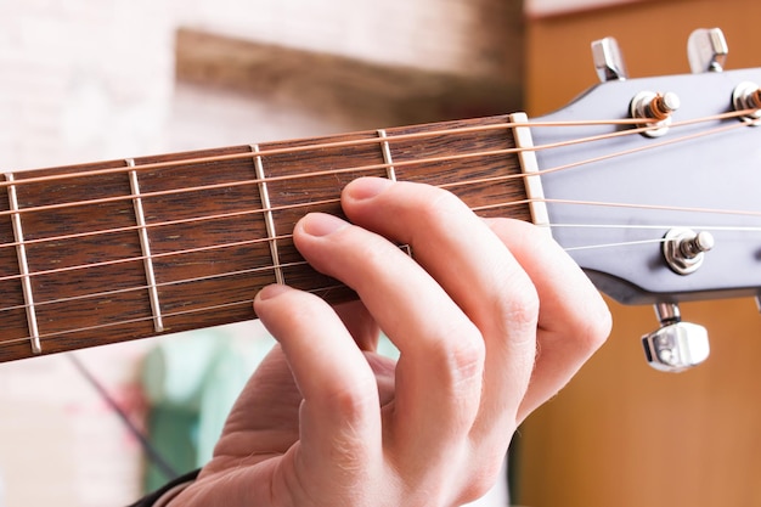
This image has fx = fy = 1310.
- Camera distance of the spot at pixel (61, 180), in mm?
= 360
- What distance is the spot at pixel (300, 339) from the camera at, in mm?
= 341
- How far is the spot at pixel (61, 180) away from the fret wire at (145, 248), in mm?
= 30
